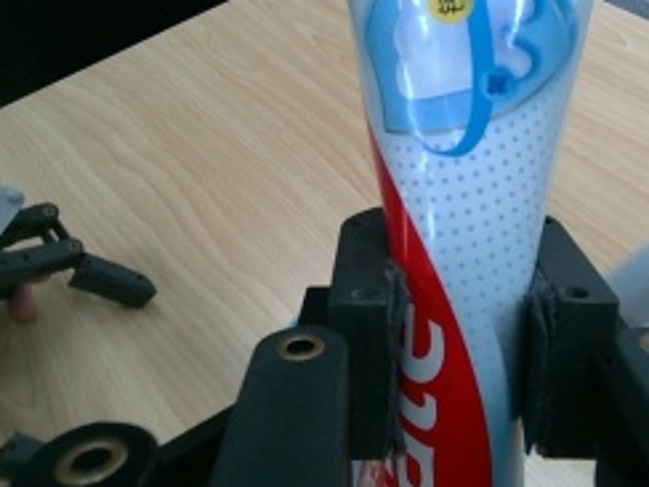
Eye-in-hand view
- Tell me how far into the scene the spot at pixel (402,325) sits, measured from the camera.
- approx. 8.4 cm
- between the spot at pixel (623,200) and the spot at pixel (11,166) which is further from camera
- the spot at pixel (11,166)
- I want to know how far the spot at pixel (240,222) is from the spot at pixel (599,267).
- approx. 21.4 cm
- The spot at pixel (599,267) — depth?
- approx. 30.5 cm
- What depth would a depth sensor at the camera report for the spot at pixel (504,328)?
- approx. 8.0 cm
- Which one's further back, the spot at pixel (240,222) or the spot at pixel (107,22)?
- the spot at pixel (107,22)
